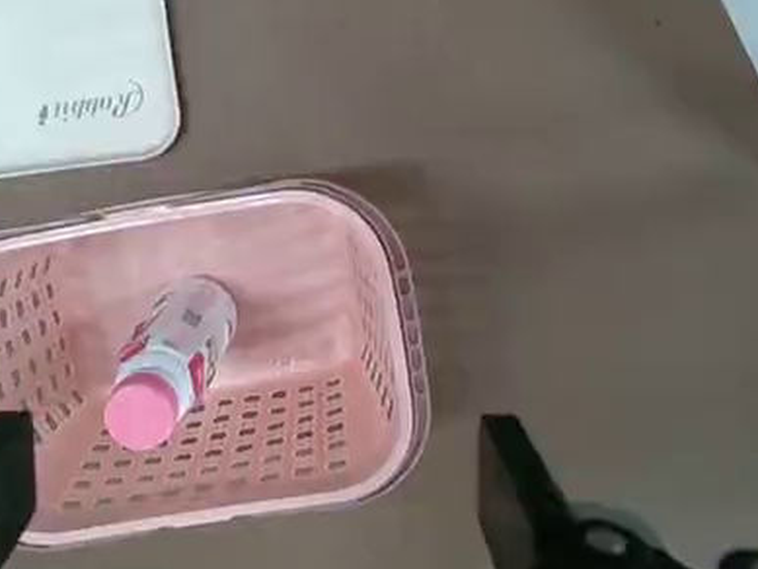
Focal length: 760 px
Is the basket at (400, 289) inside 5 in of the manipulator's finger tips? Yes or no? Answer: No
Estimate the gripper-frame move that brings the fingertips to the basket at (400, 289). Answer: Right: 2.4 in, down: 1.8 in, forward: 10.8 in
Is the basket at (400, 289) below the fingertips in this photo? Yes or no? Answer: No
